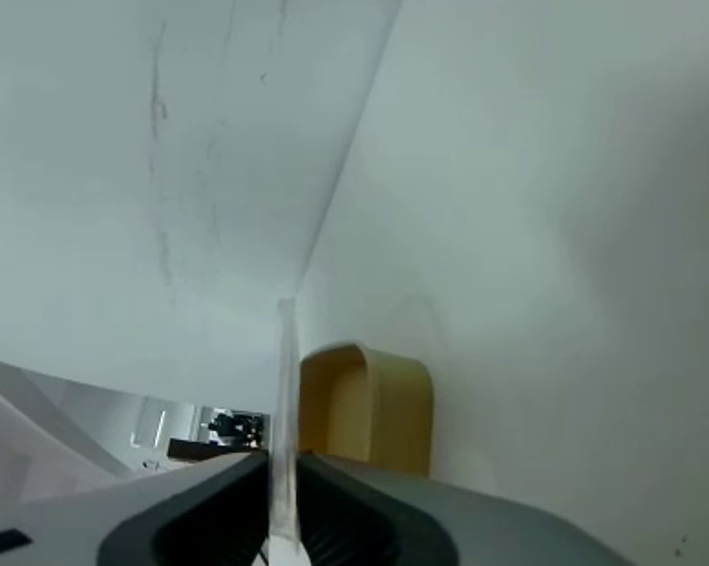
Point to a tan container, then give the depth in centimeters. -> column 371, row 406, 13 centimeters
